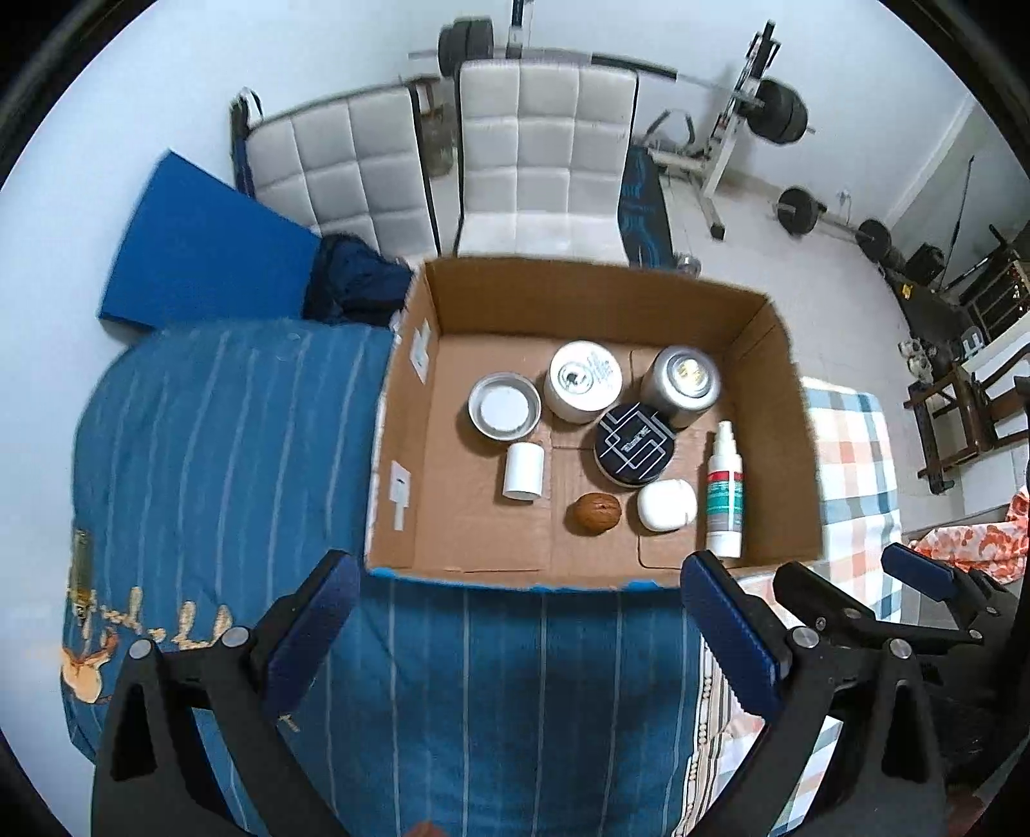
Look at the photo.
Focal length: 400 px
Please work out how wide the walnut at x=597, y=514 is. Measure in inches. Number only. 1.7
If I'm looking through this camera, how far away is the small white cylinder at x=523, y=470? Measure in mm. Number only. 322
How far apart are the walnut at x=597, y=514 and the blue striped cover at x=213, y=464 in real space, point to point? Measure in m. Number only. 0.391
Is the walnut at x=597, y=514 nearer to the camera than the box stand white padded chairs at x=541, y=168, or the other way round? walnut
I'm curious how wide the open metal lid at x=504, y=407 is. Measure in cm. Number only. 6.4
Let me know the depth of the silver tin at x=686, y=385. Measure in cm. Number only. 32.3
